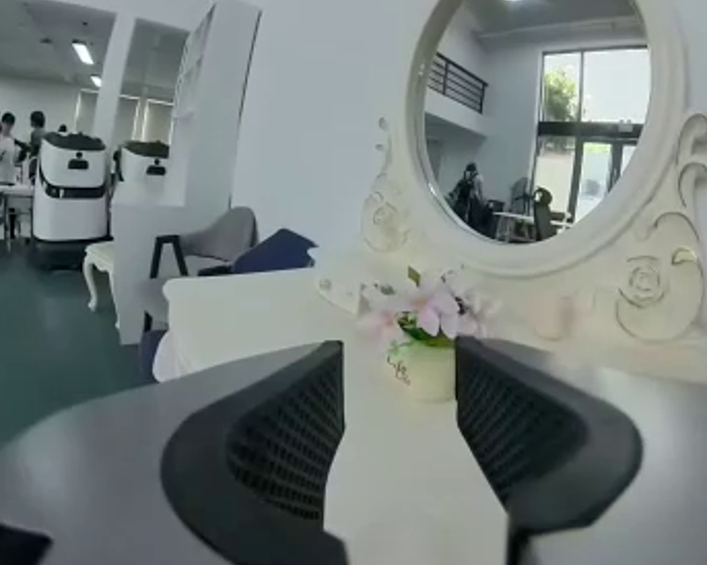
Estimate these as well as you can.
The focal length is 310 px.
What is the distance between the camera and the surface at (394, 219)? Give it in inches. No need to be exact. Spell it out. Twenty-five inches
Length of the straight line joining the surface at (365, 469) and the surface at (446, 330)? Give it in inches. No need to be exact. Spell it out. Six inches
Depth reading at the surface at (365, 469)? Give it in inches. No need to be exact. Spell it out. Twelve inches
How much depth separates the surface at (574, 170) from the surface at (361, 87)? Give it in inches. No need to be exact. Spell it out. Fourteen inches
